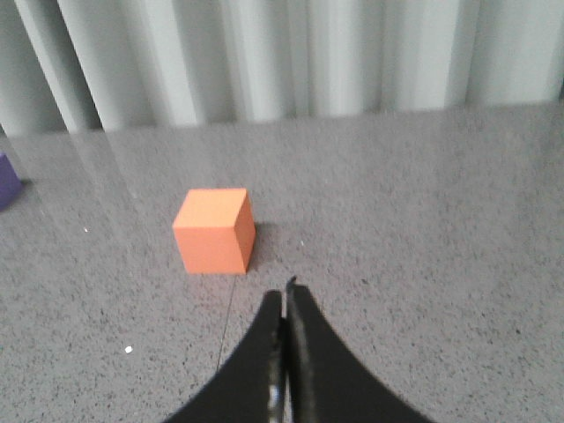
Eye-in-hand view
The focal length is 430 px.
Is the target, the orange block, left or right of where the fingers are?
Left.
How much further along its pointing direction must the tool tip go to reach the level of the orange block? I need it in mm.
267 millimeters.
